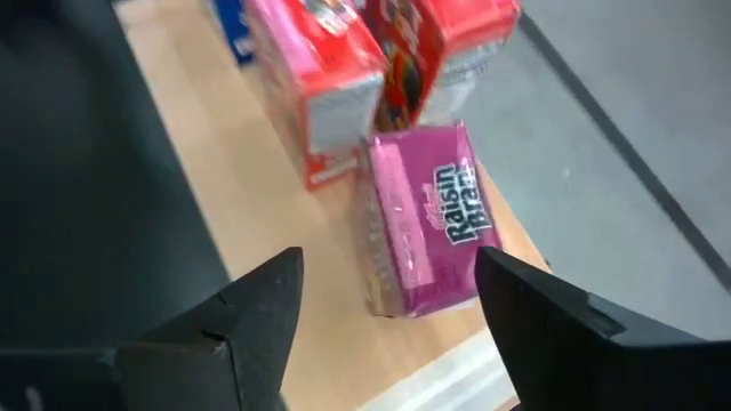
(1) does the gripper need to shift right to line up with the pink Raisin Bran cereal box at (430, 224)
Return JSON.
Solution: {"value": true}
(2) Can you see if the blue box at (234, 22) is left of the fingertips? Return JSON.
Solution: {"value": true}
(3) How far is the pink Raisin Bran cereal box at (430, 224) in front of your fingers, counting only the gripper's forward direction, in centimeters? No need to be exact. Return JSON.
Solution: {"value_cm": 3}
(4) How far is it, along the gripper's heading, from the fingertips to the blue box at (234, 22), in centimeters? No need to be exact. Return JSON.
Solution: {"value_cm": 18}
